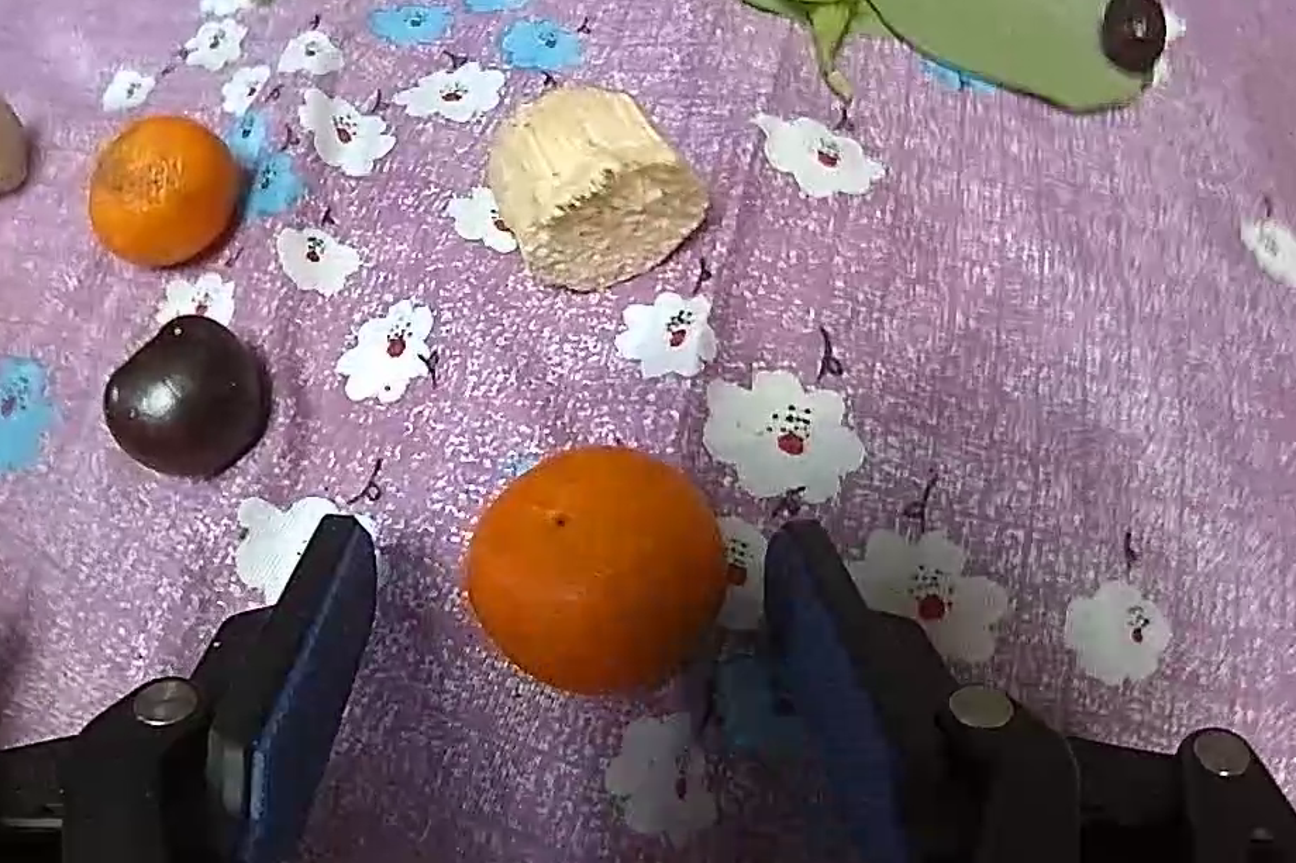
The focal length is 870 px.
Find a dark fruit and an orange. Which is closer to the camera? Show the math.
Dark fruit: at (190, 403), depth ≈ 13.1 cm
Orange: at (596, 561), depth ≈ 10.3 cm
Compare the depths: 10.3 < 13.1
Closer to the camera: orange
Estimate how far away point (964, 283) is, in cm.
15.3
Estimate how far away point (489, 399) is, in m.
0.147
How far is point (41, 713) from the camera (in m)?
0.116
